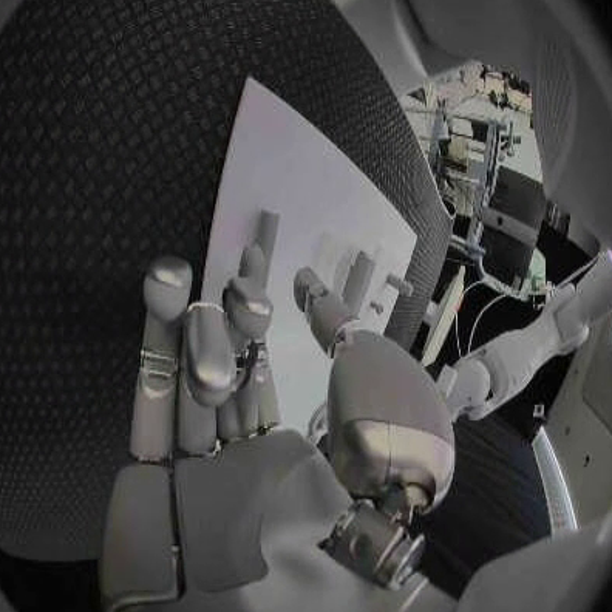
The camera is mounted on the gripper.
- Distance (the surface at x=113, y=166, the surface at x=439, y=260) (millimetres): 756
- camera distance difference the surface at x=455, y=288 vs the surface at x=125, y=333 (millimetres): 1030
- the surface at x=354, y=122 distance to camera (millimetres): 177
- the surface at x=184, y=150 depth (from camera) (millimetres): 100
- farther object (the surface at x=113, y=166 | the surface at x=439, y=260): surface at x=439, y=260
